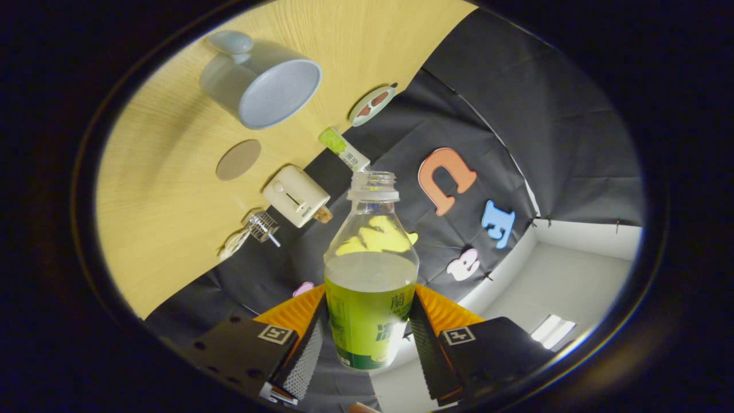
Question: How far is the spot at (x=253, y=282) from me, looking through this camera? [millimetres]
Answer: 780 mm

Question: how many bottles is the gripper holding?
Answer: just one

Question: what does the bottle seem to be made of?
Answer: clear plastic

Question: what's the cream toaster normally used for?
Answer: it's used for toasting slices of bread.

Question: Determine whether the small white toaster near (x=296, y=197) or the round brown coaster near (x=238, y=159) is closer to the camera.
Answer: the round brown coaster

